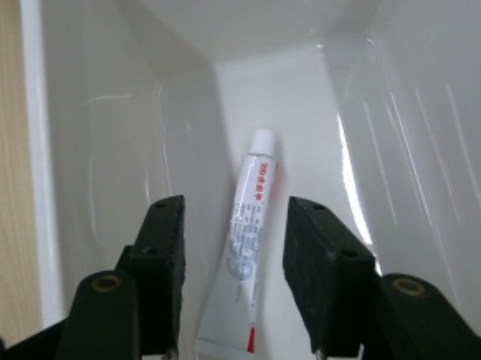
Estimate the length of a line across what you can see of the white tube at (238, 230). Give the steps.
Physical size ≈ 12.2 cm
Edges: (223, 359), (247, 156)
Size in the image = √((247 - 223)² + (359 - 156)²) = 204 px
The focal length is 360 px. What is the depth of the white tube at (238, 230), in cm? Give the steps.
Depth = focal length × physical size / size in the image = 360 × 12.2 / 204 = 21.5 cm
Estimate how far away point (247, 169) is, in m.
0.218
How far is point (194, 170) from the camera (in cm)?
23.7
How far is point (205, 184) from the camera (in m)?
0.234
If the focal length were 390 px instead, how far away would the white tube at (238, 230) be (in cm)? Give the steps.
Depth = focal length × physical size / size in the image = 390 × 12.2 / 204 = 23.3 cm
